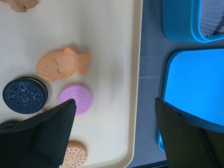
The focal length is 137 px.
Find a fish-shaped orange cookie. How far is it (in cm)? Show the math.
Location: (63, 64)
Edge pixels: (37, 71), (91, 56)
Size in pixels = sqrt((91 - 37)^2 + (71 - 56)^2) = 56 px
Physical size: about 6.3 cm
Distance from the camera = focal length * physical size / size in pixels = 137 * 6.3 / 56 = 15.4 cm
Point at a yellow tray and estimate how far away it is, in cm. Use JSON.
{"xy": [105, 38], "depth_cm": 17.0}
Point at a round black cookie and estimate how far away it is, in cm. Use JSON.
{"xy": [24, 95], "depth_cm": 15.7}
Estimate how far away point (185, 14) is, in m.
0.14
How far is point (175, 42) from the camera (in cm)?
19.5
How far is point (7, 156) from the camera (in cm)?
6.0
